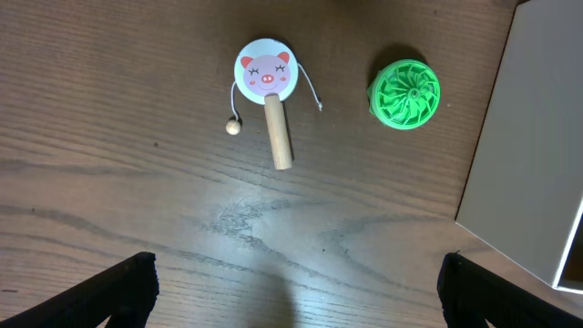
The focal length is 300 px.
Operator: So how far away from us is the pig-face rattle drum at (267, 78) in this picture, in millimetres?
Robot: 230 mm
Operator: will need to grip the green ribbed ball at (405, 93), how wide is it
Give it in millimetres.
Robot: 52 mm
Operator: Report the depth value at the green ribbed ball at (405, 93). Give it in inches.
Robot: 8.5 in
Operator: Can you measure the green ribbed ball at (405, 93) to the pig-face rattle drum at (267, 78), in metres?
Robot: 0.105 m
